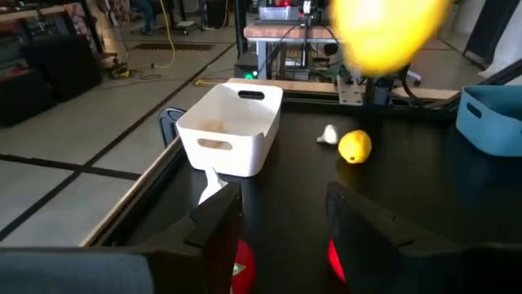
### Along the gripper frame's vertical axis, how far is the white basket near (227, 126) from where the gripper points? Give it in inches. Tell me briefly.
Move the gripper 3.0 inches down.

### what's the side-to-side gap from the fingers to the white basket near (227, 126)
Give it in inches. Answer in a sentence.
For the fingers to line up with the white basket near (227, 126), the hand should shift 3.1 inches to the left.

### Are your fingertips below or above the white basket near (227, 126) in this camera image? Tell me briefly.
The fingertips appear below the white basket near (227, 126) in the camera image.

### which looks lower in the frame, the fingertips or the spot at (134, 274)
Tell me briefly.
In the frame, the spot at (134, 274) appears lower than the fingertips.

